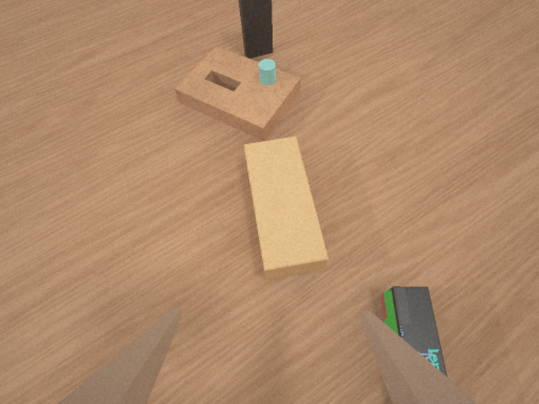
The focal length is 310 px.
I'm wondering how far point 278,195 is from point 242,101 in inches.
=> 3.7 inches.
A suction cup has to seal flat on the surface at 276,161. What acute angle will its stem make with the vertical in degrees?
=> 0°.
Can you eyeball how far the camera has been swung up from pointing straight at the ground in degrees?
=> 27°.
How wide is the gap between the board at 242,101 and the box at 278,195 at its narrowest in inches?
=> 0.7 inches.
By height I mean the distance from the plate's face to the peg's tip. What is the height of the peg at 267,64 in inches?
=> 0.6 inches.
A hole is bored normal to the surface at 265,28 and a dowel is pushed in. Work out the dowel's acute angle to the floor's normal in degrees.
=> 90°.
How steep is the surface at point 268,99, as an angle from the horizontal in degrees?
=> 0°.
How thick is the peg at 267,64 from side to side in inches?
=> 0.5 inches.
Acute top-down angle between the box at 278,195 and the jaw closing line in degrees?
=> 80°.
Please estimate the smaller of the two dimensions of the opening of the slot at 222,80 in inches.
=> 0.5 inches.
